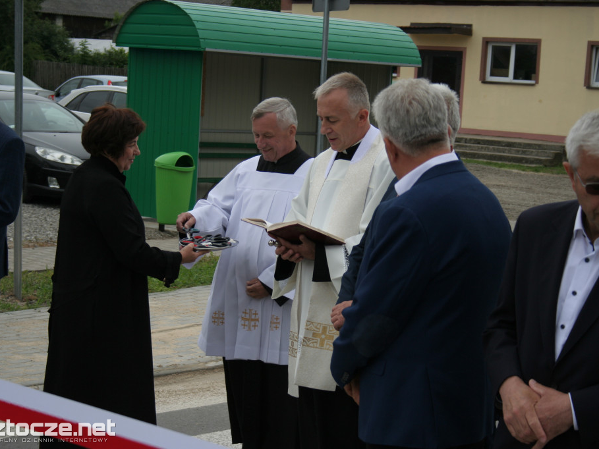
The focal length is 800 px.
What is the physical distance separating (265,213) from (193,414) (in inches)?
65.5

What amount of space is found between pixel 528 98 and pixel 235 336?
20.5m

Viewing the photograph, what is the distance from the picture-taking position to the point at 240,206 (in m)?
4.66

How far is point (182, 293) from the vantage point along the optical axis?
8.46 m

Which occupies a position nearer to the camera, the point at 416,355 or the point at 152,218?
the point at 416,355

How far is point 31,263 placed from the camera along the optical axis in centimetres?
922

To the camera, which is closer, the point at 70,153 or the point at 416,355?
the point at 416,355

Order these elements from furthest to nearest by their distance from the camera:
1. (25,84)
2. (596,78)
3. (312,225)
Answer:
1. (25,84)
2. (596,78)
3. (312,225)

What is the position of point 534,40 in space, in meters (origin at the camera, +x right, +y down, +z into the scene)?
(6.82, -5.34, 23.07)

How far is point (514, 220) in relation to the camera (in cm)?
1359

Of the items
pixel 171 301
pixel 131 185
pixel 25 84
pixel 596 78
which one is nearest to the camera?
pixel 171 301

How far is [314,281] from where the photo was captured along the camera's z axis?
3.65m

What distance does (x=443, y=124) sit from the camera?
9.08 feet

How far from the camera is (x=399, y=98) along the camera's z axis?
2749 mm

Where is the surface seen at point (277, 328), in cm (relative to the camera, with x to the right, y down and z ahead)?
(-12, 58, 441)

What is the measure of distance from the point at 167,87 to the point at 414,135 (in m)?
9.21

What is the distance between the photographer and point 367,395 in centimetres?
278

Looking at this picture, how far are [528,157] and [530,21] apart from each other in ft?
14.4

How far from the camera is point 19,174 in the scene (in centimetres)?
433

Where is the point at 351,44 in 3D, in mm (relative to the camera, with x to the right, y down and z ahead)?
(843, -2919, 12878)

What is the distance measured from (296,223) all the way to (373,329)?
3.00 feet

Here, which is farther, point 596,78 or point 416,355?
point 596,78

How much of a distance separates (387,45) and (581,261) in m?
11.4
